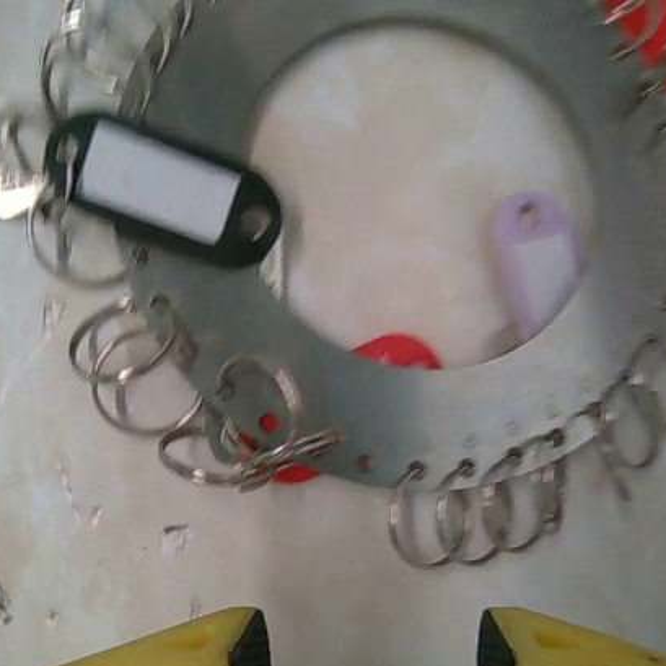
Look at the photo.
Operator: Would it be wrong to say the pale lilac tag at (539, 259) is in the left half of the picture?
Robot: Yes.
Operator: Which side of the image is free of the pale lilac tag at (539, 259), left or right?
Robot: Left.
